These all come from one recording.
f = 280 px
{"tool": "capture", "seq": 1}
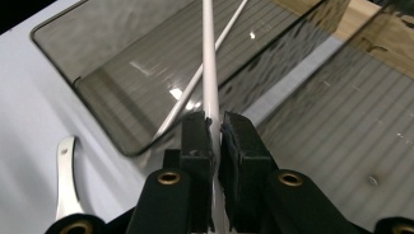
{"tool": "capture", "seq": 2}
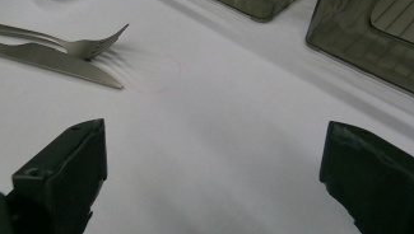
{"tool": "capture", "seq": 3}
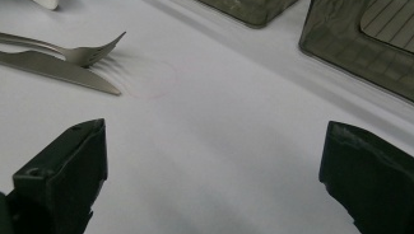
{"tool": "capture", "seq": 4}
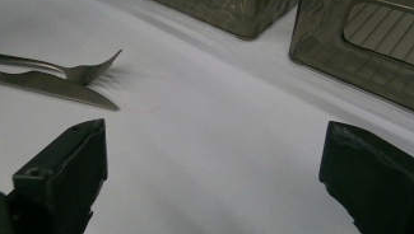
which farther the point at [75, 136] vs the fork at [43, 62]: fork at [43, 62]
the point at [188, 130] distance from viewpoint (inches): 7.2
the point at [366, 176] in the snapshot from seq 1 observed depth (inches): 9.1
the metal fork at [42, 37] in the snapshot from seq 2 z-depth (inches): 8.5
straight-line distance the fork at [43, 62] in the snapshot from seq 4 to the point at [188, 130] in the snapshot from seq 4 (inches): 6.0
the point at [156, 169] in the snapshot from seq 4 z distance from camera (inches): 6.5
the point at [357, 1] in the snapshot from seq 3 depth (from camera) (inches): 6.5
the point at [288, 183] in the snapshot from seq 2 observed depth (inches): 5.7
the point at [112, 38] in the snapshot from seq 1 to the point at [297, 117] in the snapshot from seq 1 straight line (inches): 8.0
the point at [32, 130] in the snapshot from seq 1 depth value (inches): 10.5
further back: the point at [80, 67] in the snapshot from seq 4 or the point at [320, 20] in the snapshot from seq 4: point at [80, 67] in the snapshot from seq 4
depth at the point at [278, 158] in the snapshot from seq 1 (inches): 9.5
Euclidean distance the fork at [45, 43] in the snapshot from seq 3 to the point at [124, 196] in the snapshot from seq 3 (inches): 6.2
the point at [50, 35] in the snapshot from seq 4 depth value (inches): 10.6
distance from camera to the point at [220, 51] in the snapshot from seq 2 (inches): 8.1
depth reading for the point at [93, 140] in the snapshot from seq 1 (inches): 10.1
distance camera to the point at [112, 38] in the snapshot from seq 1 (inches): 11.4
